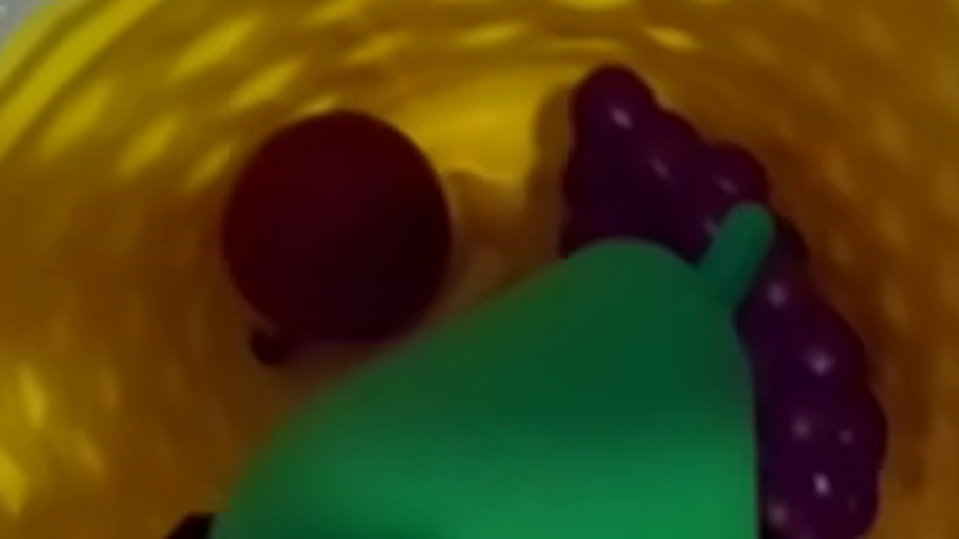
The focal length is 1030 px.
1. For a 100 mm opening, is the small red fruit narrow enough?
yes
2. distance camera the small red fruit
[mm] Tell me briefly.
I'd estimate 215 mm.
